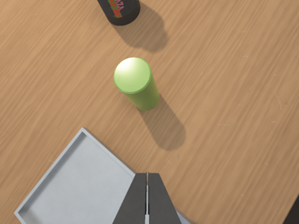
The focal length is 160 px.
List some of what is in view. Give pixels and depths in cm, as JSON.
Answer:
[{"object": "cylinder", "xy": [137, 83], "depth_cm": 13.0}]

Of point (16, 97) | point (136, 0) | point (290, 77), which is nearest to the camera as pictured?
point (290, 77)

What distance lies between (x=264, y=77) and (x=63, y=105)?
24.9 cm

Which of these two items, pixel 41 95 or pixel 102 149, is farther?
pixel 41 95

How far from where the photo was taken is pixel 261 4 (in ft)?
0.648

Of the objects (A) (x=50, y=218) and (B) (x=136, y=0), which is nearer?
(A) (x=50, y=218)

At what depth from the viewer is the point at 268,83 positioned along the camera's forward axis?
17.7cm

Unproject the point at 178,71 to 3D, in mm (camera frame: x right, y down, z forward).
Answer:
(35, -50, 197)

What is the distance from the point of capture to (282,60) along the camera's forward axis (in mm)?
180

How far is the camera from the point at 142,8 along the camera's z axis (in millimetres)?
226

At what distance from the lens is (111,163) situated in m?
0.184

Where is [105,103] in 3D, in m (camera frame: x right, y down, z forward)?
(-0.056, -0.010, 0.205)

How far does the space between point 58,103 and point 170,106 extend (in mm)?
150

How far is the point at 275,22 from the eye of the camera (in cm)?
19.0

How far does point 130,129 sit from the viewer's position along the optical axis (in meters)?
0.192

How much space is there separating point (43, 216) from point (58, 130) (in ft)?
0.327

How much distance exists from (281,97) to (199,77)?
3.44 inches

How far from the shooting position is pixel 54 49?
0.237m
